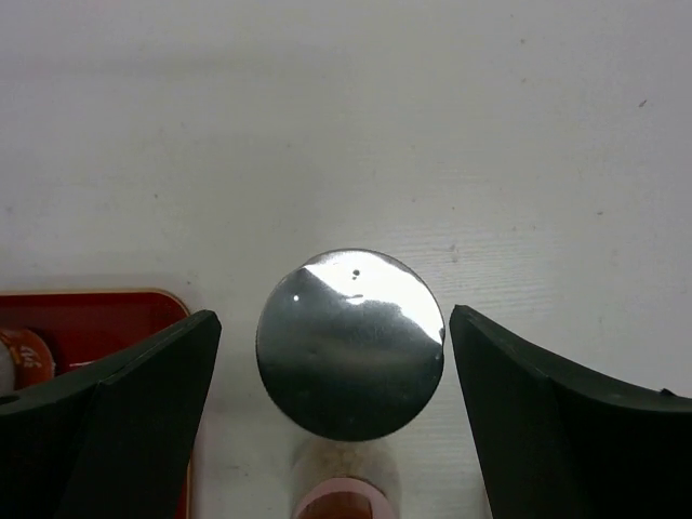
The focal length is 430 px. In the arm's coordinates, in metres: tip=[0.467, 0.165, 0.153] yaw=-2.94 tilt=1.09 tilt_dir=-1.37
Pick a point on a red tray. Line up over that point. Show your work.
Red tray: at (84, 327)
Where the gripper would land: (333, 318)
Gap right in the picture ≈ -0.165 m
Gap up in the picture ≈ 0.007 m, after correcting for the viewing angle (in raw pixels, the point is below the landing spot)
Picture right, in the arm's axes = (cos(yaw), sin(yaw)) = (cos(-2.94), sin(-2.94)) = (-0.980, -0.200)
Picture up, in the arm's axes = (-sin(yaw), cos(yaw)) = (0.200, -0.980)
Move = gap right × picture right + gap up × picture up = -0.165 × (-0.980, -0.200) + 0.007 × (0.200, -0.980) = (0.163, 0.026) m
Target = tip + move = (0.467, 0.165) + (0.163, 0.026) = (0.630, 0.191) m
Length of the move = √(0.163² + 0.026²) = 0.165 m
Lined up already (within 0.02 m)? 0.165 ≥ 0.02, so no
